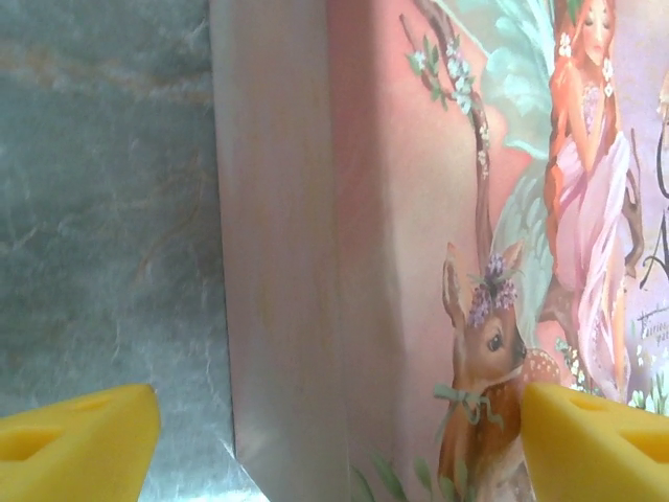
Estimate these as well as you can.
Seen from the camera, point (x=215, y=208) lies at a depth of 14 centimeters.
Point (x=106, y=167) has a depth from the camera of 12 centimeters.
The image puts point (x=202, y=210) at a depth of 13 centimeters.
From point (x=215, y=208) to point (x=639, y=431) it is 12 centimeters.
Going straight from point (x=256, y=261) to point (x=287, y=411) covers 4 centimeters.
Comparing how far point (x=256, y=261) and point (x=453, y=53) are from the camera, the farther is point (x=256, y=261).
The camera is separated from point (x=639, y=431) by 7 centimeters.
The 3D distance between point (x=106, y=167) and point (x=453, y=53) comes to 10 centimeters.
